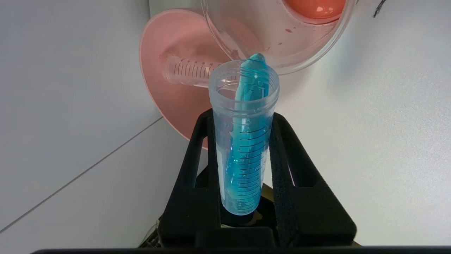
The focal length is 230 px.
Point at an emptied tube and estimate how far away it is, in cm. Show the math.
Location: (187, 71)
Edge pixels: (189, 84), (192, 59)
Span in the image = √((192 − 189)² + (84 − 59)²) = 25 px
Actual span ≈ 2.7 cm
Distance from the camera = focal length × actual span / span in the image = 230 × 2.7 / 25 = 24.8 cm
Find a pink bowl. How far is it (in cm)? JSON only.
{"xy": [177, 36], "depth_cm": 24.2}
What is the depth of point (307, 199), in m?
0.072
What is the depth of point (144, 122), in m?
0.414
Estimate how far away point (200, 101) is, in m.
0.293
